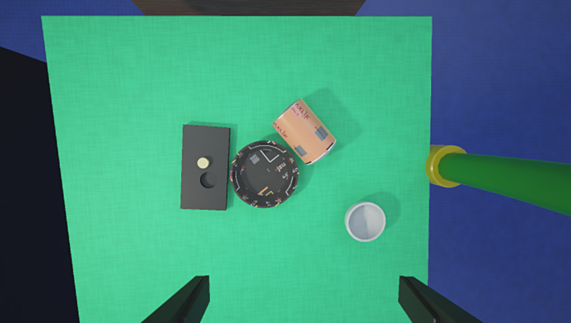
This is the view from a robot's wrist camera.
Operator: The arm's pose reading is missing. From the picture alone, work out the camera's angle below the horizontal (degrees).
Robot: 83 deg
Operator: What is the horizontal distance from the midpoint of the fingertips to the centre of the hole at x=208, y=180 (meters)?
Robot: 0.131m
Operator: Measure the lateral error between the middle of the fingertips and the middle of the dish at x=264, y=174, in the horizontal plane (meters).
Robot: 0.025m
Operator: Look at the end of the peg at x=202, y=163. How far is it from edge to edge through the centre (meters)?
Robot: 0.020m
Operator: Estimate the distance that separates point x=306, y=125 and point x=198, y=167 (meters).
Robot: 0.222m
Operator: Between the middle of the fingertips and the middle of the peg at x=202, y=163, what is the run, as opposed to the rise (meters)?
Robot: 0.143m
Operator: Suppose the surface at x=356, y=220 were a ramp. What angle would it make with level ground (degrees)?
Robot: 0 deg
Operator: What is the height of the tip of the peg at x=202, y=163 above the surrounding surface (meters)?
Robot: 0.009m
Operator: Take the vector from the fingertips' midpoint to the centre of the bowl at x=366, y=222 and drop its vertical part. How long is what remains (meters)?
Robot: 0.199m
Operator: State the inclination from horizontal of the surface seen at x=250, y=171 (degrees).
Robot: 0 deg
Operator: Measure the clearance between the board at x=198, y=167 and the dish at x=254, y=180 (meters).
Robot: 0.014m
